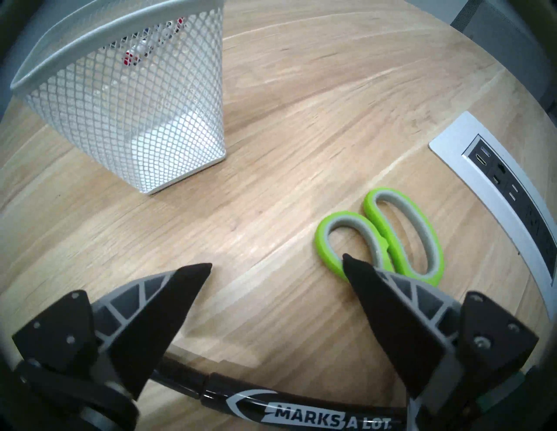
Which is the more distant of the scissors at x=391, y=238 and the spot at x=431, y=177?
spot at x=431, y=177

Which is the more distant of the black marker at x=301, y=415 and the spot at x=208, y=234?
spot at x=208, y=234

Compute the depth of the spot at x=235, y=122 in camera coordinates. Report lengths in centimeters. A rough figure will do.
18

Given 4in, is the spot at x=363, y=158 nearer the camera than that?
No.

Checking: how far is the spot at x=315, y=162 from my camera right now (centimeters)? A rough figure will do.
17

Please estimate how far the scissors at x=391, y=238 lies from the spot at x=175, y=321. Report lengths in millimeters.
131

